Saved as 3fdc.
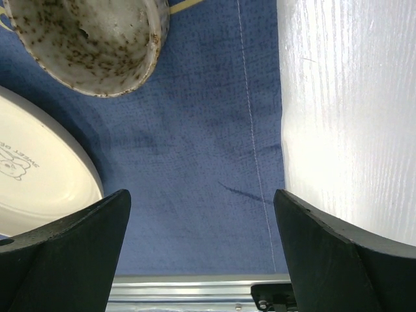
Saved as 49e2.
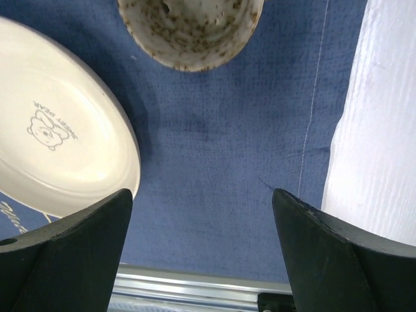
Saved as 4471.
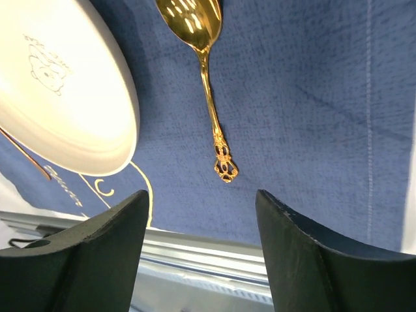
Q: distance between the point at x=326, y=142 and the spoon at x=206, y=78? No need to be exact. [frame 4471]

about 0.08 m

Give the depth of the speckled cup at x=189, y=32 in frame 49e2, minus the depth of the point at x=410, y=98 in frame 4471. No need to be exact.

0.04 m

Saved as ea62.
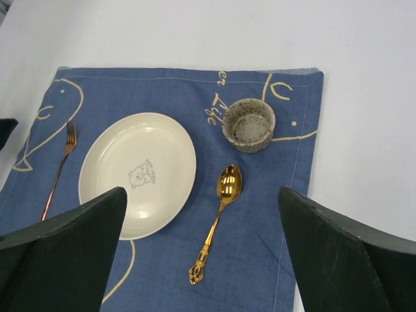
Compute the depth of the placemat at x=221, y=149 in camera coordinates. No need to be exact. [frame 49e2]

about 0.21 m

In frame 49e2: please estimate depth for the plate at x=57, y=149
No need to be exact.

about 0.25 m

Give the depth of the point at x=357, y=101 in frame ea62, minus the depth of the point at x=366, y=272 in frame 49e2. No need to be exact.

0.29 m

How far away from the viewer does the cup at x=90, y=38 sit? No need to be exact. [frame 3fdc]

about 0.15 m

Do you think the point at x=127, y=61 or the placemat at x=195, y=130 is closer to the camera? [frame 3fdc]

the point at x=127, y=61

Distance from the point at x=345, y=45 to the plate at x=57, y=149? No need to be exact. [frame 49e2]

about 0.26 m

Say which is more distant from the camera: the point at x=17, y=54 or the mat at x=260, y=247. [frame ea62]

the point at x=17, y=54

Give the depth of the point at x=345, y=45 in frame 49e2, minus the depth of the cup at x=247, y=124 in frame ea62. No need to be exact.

-0.23 m

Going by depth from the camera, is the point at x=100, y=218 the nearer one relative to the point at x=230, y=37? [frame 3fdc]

yes

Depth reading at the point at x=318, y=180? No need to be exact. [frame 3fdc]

about 0.22 m

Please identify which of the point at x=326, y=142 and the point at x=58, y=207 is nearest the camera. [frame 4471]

the point at x=326, y=142

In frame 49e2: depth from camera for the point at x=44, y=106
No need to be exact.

about 0.22 m

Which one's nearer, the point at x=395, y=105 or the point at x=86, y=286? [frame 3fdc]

the point at x=86, y=286

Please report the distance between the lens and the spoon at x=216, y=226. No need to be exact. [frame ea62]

about 0.34 m

